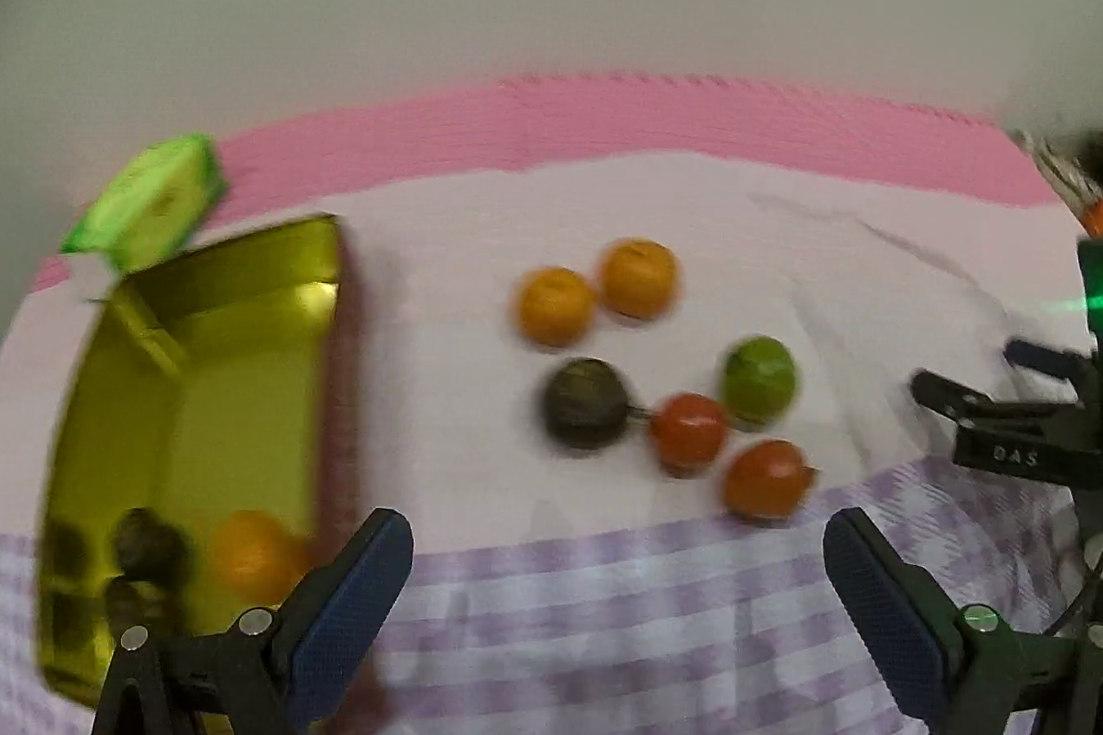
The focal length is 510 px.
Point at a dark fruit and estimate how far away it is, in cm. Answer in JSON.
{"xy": [586, 404], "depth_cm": 20.0}
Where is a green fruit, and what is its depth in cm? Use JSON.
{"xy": [758, 382], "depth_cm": 20.6}
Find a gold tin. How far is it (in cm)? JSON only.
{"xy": [214, 386], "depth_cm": 20.8}
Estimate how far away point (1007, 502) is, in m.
0.209
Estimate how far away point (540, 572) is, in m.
0.182
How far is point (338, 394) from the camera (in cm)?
17.8
